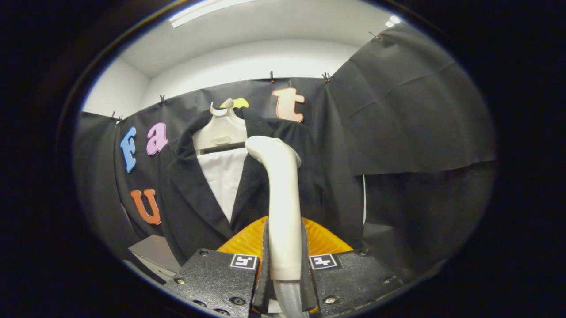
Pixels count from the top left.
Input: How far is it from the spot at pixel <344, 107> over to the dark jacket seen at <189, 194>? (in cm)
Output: Just about 87.4 cm.
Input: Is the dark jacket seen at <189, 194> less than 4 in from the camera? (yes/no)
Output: No
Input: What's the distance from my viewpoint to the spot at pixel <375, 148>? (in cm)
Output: It's roughly 56.4 cm from the lens.
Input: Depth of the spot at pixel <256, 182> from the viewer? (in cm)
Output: It's about 23.6 cm away.
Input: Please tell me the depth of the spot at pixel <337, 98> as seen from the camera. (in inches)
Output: It's roughly 31.7 in from the lens.
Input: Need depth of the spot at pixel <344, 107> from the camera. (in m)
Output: 0.755 m from the camera.
